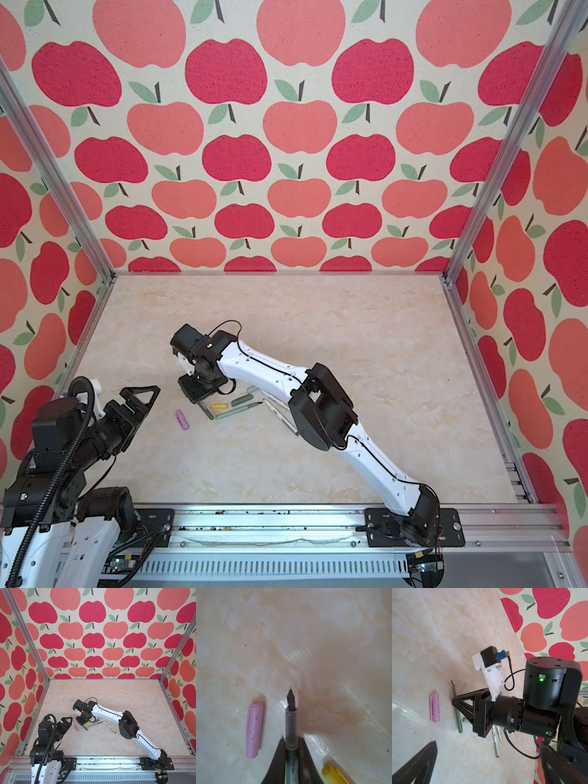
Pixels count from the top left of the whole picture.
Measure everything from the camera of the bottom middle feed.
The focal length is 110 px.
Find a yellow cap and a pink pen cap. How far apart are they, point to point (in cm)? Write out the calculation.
Yellow cap: at (333, 773), depth ≈ 9.7 cm
Pink pen cap: at (254, 732), depth ≈ 10.9 cm
Gap across the image ≈ 7.9 cm
Depth gap = 10.9 - 9.7 = 1.2 cm
Straight-line distance = √(gap across the image² + depth gap²) = √(7.9² + 1.2²) = 8.0 cm
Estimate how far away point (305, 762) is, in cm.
6.6
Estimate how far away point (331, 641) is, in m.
0.086
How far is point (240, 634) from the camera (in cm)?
10.6
